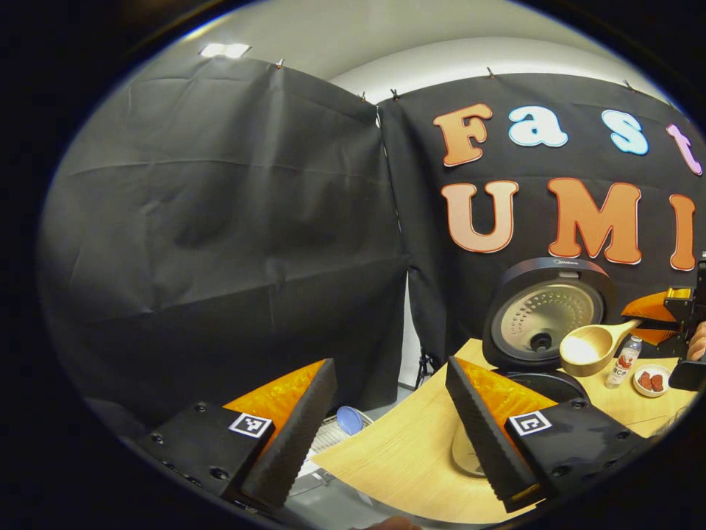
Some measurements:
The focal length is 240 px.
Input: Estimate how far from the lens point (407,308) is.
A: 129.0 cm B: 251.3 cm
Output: A
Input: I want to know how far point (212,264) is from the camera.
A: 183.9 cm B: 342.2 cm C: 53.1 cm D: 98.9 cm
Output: C
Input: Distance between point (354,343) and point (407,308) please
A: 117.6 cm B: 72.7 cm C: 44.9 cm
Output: C
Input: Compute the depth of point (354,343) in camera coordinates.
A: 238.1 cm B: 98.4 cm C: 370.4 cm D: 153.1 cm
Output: B
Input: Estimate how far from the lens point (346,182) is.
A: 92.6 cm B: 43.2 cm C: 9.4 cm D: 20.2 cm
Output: A
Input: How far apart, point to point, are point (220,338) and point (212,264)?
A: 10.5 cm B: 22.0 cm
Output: B
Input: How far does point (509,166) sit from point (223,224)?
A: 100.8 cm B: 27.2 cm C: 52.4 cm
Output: A
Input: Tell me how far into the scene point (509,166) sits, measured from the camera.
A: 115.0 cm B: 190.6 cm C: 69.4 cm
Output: C
